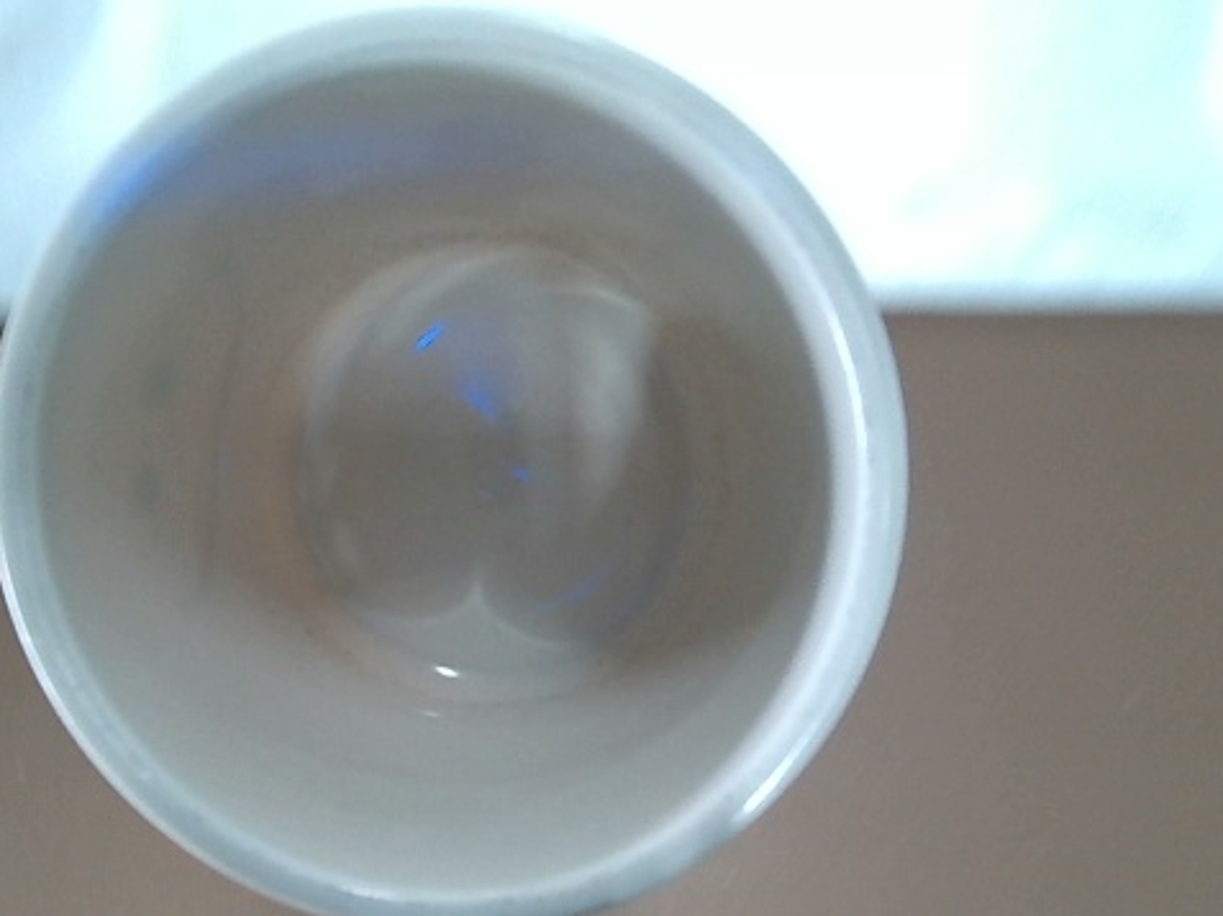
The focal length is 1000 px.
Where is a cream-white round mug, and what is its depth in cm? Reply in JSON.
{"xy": [444, 437], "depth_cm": 18.5}
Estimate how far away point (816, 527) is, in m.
0.12
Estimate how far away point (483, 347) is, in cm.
18.0
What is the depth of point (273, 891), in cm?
10.8
